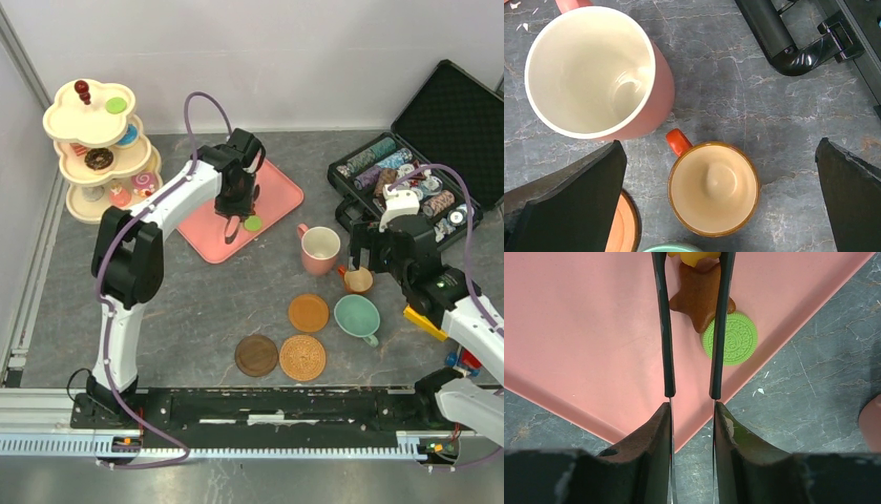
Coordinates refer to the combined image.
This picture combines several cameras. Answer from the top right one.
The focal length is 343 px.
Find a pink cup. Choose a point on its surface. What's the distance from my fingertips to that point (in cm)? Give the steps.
Where the fingertips would meet: pixel (720, 148), depth ~ 15.0 cm
Pink cup: pixel (591, 74), depth ~ 26.3 cm
Forward = object depth - fingertip depth = 26.3 - 15.0 = 11.3 cm
Right of the fingertips ~ -10.0 cm
Down from the fingertips ~ -4.5 cm
Straight-line distance = sqrt(forward**2 + right**2 + down**2) = sqrt(11.3**2 + (-10.0)**2 + (-4.5)**2) = 15.7 cm
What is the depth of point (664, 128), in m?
0.301
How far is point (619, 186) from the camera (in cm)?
14.2
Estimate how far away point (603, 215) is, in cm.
12.3
